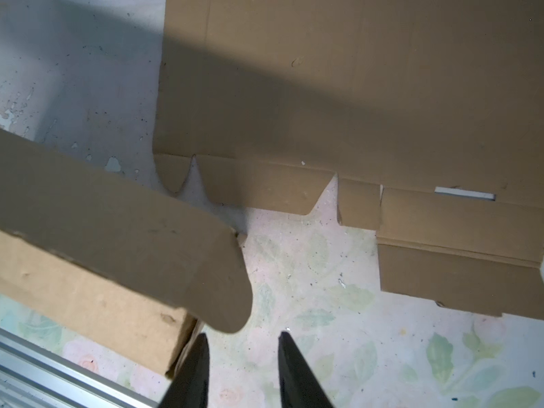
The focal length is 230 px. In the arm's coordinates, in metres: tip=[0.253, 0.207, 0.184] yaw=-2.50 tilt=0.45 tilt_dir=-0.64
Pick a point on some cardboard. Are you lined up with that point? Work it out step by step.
Cardboard: pixel (403, 95)
Going straight down, the gripper lands at: (257, 253)
Error right in the picture ≈ 0.151 m
Error up in the picture ≈ 0.158 m
Picture right, in the arm's axes = (cos(yaw), sin(yaw)) = (cos(-2.50), sin(-2.50)) = (-0.801, -0.598)
Picture up, in the arm's axes = (-sin(yaw), cos(yaw)) = (0.598, -0.801)
Move = error right × picture right + error up × picture up = 0.151 × (-0.801, -0.598) + 0.158 × (0.598, -0.801) = (-0.026, -0.217) m
New position = tip + move = (0.253, 0.207) + (-0.026, -0.217) = (0.227, -0.010) m
Distance to move = √((-0.026)² + (-0.217)²) = 0.219 m
Lined up (within 0.02 m)? 0.219 ≥ 0.02, so no
